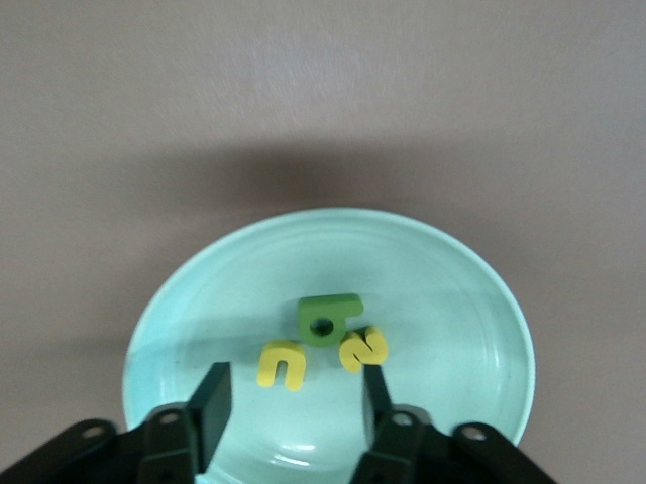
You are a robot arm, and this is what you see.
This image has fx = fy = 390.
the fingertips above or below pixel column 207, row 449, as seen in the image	Above.
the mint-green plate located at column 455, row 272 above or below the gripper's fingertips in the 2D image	Above.
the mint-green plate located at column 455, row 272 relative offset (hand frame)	Right: 0.074 m, up: 0.043 m, forward: 0.029 m.
